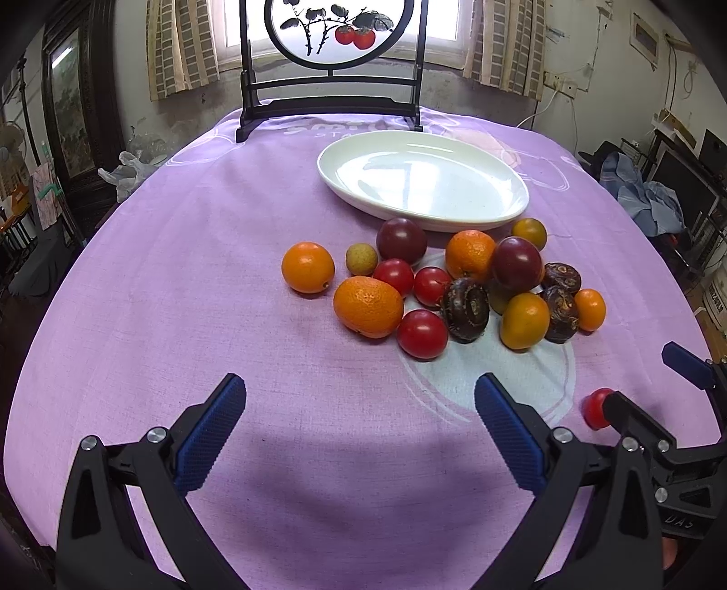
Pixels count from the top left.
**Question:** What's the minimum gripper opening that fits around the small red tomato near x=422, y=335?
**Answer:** 3.2 cm

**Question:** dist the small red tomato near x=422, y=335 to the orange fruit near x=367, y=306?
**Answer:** 3.8 cm

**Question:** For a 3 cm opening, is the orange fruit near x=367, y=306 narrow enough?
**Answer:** no

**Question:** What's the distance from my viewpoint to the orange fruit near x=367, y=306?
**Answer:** 16.2 cm

